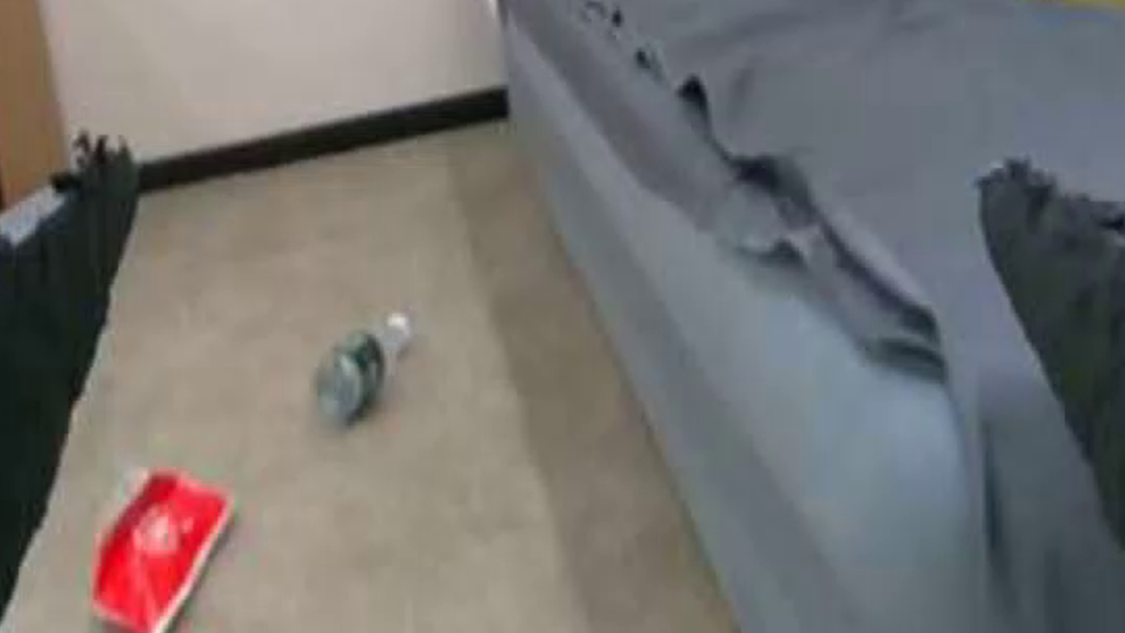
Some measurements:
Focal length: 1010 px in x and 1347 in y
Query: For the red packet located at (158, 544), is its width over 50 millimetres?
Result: Yes.
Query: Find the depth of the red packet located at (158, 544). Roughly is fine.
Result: 94 centimetres.
